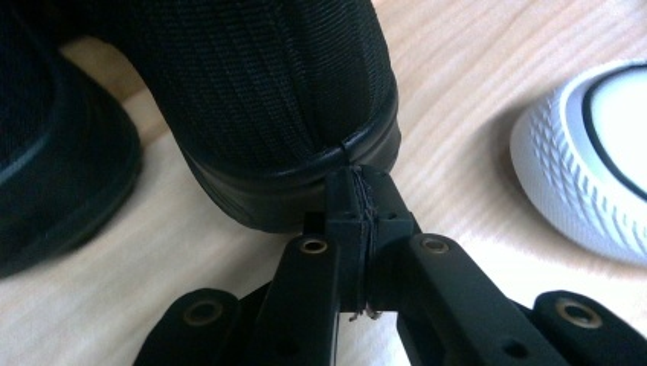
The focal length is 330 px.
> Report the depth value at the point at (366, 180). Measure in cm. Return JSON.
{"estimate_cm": 9.5}
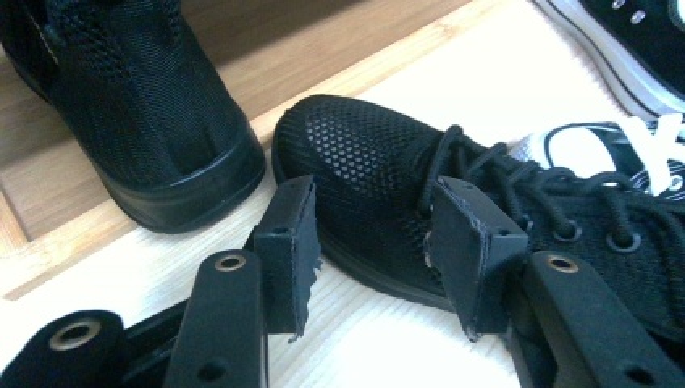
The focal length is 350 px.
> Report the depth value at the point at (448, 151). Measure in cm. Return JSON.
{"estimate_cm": 16.5}
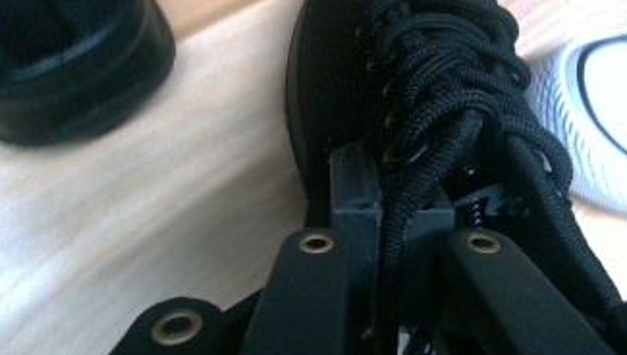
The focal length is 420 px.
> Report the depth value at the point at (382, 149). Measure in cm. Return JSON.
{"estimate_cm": 9.8}
